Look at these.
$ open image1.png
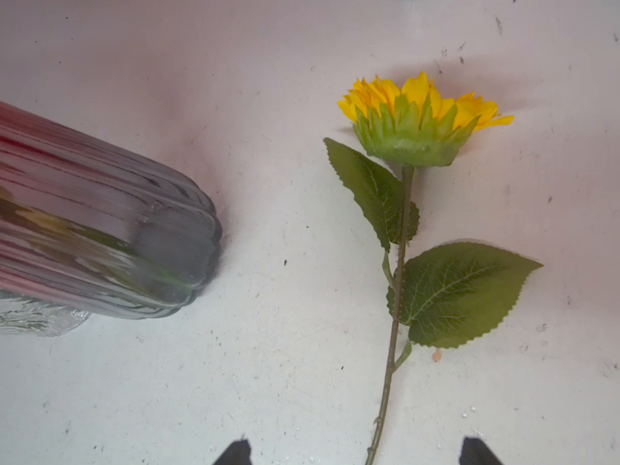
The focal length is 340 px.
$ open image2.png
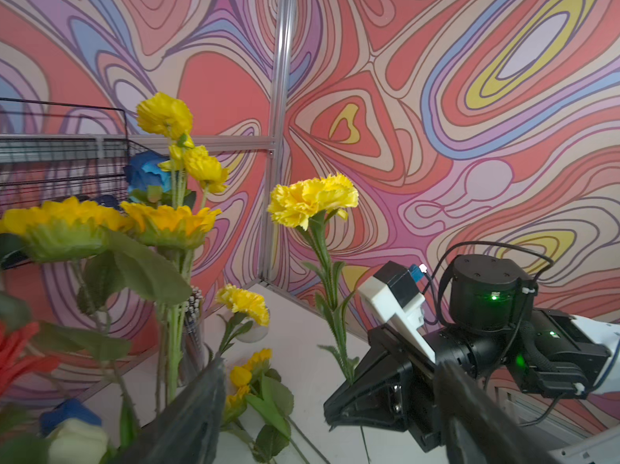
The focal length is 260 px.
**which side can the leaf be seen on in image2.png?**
left

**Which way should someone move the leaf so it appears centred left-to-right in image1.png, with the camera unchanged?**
left

